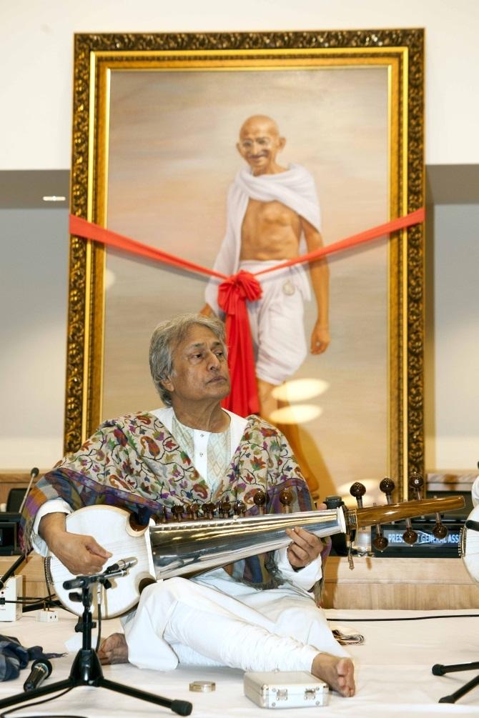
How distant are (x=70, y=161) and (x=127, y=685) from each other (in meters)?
3.21

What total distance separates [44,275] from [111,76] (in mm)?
1510

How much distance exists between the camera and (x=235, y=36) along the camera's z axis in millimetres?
4688

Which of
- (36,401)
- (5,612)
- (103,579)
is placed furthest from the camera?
(36,401)

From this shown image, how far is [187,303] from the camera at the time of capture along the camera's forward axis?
464 centimetres

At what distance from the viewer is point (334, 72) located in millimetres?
4641

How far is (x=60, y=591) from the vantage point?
2.58m

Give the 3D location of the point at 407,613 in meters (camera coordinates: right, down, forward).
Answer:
(0.62, 0.95, 3.43)

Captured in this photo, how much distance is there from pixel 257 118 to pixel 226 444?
230cm

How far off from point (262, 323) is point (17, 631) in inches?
79.1

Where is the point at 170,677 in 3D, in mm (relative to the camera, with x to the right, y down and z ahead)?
(-184, 848, 2451)

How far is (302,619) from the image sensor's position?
2521mm

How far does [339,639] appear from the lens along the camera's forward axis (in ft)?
9.45

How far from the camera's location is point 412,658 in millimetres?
2656

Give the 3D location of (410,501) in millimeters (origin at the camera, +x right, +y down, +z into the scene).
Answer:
(432, 362, 2332)

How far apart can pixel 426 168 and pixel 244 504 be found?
2.72m

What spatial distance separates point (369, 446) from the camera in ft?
14.5

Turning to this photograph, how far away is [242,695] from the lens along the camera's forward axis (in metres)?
2.25

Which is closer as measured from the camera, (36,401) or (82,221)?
(82,221)

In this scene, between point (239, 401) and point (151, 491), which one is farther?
point (239, 401)

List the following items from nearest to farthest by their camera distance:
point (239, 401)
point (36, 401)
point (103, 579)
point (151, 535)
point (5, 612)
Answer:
point (103, 579) → point (151, 535) → point (5, 612) → point (239, 401) → point (36, 401)

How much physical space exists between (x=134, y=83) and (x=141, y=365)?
1.45 m
